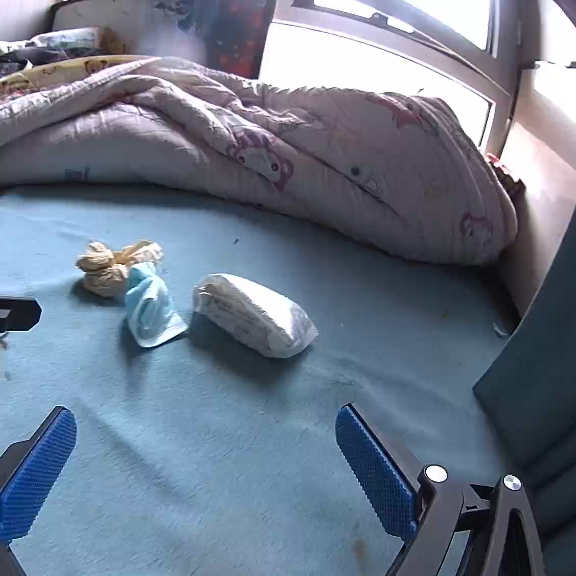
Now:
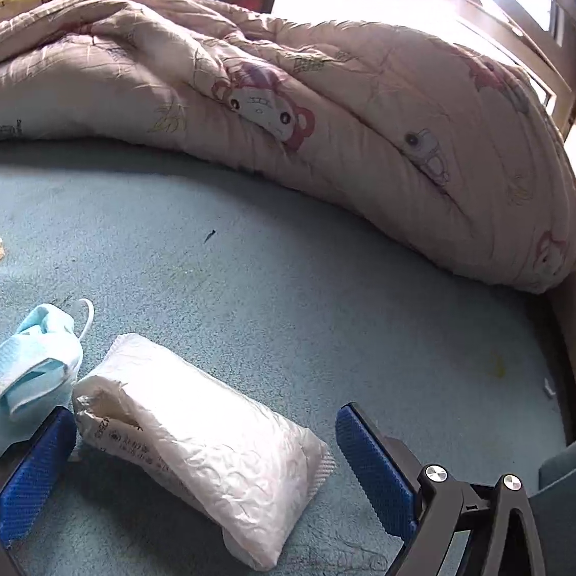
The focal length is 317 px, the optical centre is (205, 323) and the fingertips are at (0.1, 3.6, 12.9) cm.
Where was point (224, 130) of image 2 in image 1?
[235, 177]
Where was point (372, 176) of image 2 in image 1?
[332, 199]
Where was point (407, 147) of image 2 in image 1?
[352, 177]
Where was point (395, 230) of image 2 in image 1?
[354, 233]
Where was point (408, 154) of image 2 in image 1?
[354, 181]
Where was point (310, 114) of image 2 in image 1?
[290, 163]
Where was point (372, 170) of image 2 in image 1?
[332, 195]
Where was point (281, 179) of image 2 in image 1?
[275, 207]
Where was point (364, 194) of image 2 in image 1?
[329, 212]
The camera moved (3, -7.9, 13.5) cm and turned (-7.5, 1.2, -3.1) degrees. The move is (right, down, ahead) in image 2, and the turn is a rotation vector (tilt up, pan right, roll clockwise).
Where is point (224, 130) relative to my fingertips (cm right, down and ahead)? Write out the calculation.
In image 1: (235, 177)
Lens distortion: too large to triangulate
Depth by eye ≈ 26.4 cm
Right of the camera ≈ 1.9 cm
Down from the camera ≈ -18.5 cm
Offset = (right, down, depth) − fingertips = (1.9, -18.5, 26.4) − (0.1, 3.6, 12.9) = (1.8, -22.1, 13.5) cm
Between the fingers? no
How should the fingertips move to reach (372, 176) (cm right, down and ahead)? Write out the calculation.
In image 1: (332, 199)
Lens distortion: too large to triangulate
Depth by eye ≈ 22.5 cm
Right of the camera ≈ 14.5 cm
Down from the camera ≈ -12.7 cm
Offset = (right, down, depth) − fingertips = (14.5, -12.7, 22.5) − (0.1, 3.6, 12.9) = (14.4, -16.3, 9.6) cm
Between the fingers? no
